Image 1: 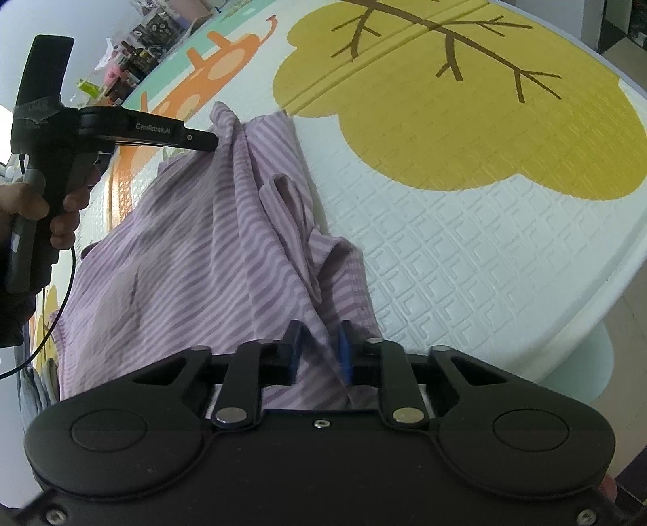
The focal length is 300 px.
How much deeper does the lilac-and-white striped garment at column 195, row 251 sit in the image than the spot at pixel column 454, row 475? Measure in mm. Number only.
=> 196
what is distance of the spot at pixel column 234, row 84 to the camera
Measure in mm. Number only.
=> 330
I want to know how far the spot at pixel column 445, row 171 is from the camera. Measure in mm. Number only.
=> 186
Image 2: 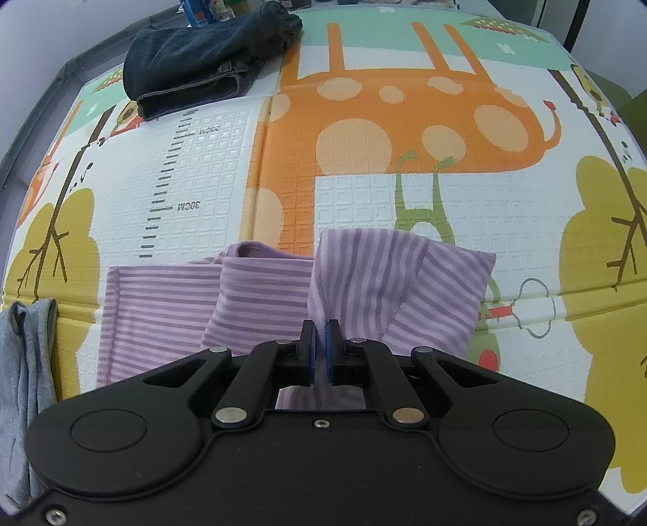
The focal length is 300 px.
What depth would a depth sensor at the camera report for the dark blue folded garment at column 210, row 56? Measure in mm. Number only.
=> 318
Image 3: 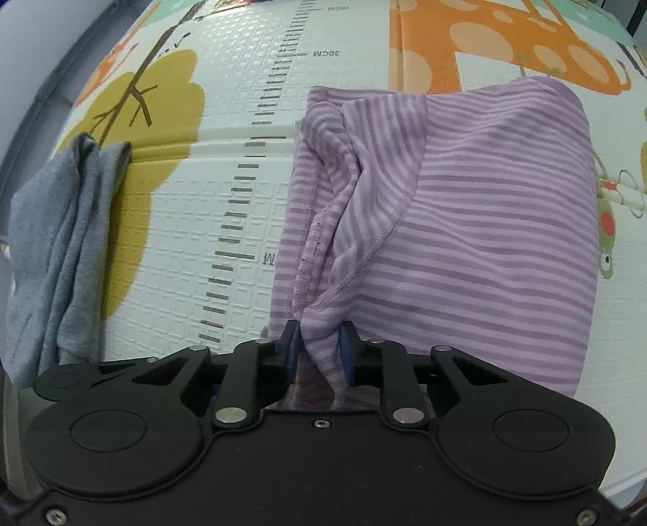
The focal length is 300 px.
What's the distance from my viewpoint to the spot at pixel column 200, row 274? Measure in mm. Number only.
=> 216
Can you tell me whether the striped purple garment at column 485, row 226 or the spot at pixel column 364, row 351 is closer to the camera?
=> spot at pixel column 364, row 351
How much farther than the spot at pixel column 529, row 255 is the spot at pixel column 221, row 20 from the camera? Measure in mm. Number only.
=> 182
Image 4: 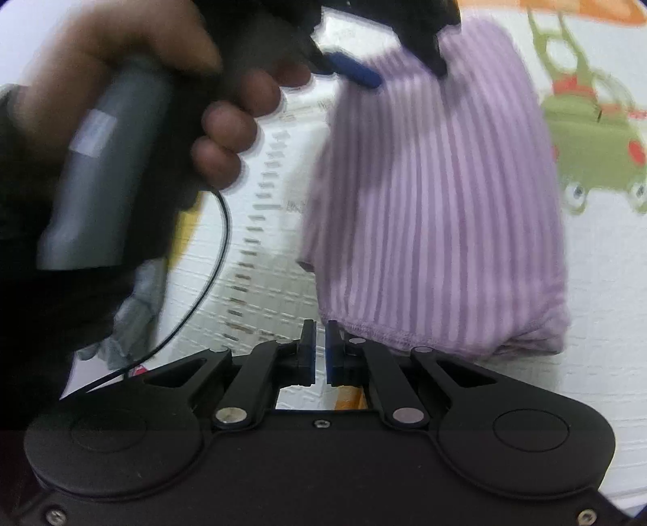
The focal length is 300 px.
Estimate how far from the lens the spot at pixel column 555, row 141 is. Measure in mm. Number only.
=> 157
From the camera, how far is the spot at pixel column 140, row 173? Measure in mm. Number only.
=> 74
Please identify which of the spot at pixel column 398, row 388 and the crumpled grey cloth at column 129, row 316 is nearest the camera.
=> spot at pixel column 398, row 388
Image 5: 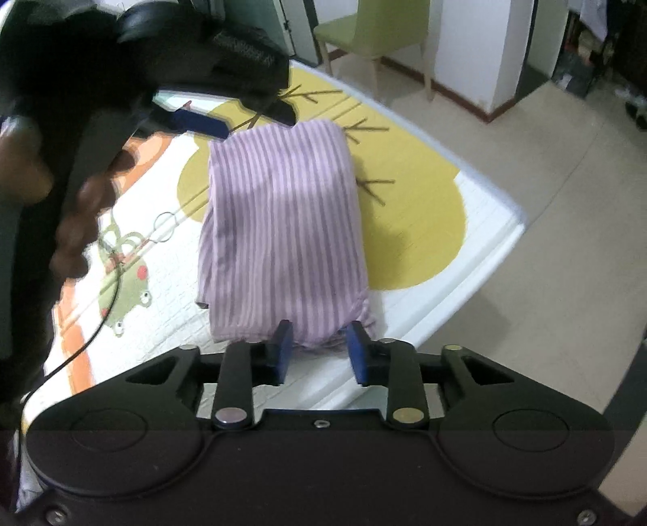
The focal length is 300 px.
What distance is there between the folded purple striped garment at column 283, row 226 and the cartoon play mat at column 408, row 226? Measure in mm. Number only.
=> 131
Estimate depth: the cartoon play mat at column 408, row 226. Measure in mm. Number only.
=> 297
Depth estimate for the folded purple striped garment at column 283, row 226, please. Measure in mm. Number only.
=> 246
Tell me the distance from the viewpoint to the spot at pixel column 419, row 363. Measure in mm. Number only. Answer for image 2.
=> 82
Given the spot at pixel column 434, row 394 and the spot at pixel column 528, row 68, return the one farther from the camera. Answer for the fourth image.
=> spot at pixel column 528, row 68
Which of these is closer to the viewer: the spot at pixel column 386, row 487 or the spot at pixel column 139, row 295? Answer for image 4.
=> spot at pixel column 386, row 487
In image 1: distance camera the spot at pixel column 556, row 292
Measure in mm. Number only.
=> 134
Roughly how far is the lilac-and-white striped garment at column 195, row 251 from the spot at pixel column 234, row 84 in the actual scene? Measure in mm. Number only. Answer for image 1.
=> 236
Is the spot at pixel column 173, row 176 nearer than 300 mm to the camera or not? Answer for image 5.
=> No
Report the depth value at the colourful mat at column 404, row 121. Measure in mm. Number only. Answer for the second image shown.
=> 293
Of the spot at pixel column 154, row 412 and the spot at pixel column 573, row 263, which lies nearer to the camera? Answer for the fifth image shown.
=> spot at pixel column 154, row 412
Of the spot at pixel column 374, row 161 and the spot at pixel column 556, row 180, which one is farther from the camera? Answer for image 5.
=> spot at pixel column 556, row 180
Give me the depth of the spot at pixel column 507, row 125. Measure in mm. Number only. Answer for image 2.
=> 280
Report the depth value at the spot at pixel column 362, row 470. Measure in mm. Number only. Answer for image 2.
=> 44
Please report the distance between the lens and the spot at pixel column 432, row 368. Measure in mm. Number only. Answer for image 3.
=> 85
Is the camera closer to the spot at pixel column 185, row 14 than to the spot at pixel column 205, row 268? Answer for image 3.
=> No
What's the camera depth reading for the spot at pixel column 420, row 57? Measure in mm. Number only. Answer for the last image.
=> 1314
